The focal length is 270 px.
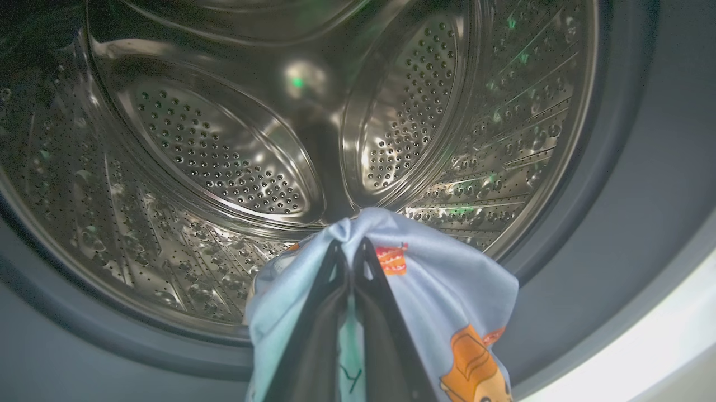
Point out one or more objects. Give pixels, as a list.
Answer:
- grey rubber ring (643,223)
- steel drum (224,156)

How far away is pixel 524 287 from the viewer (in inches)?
7.39

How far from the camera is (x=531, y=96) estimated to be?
31.0cm

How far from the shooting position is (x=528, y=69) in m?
0.308

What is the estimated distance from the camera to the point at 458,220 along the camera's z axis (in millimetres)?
385

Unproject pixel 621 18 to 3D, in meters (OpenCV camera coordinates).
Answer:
(0.116, -0.087, 0.111)

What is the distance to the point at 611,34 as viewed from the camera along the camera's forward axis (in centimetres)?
12.1

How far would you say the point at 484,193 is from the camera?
14.50 inches

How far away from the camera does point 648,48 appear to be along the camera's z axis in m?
0.106

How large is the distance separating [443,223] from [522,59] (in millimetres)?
228

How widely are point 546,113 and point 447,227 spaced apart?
0.184m

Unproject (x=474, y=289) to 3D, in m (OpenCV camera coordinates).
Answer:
(0.049, 0.031, 0.114)

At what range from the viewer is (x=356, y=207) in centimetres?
47.3

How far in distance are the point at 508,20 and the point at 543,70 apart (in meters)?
0.087

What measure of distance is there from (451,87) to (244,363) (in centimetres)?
43.1
